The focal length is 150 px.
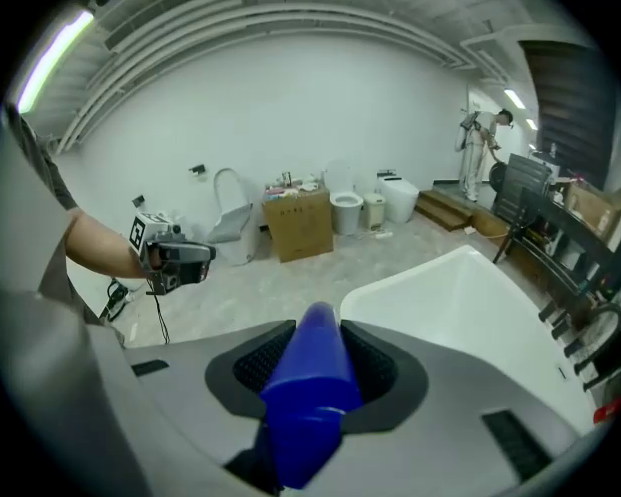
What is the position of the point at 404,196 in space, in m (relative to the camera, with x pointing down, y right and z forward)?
(-0.619, 1.111, 1.549)

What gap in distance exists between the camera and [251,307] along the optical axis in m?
1.137

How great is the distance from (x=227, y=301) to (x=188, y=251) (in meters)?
1.195

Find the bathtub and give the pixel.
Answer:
(464, 300)

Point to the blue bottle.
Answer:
(309, 384)

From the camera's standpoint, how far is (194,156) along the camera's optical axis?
4.488 feet

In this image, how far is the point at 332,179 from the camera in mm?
1669

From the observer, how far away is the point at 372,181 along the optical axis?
6.360 ft

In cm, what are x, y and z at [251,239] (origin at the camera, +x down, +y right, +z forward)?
(-9.6, -63.8, 158.1)

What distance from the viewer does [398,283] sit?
19.01 inches

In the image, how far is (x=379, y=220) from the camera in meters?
1.655

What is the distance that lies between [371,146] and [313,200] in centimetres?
129.6

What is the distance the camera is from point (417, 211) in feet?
6.492

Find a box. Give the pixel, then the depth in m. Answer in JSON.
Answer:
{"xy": [299, 223], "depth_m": 1.288}

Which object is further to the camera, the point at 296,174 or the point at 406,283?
the point at 296,174

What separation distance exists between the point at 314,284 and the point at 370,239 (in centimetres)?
84.4

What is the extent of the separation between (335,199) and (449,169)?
2.451 metres

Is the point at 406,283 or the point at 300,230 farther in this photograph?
the point at 300,230

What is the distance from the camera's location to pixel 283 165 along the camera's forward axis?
1.653 m

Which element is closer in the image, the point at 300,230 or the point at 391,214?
the point at 300,230
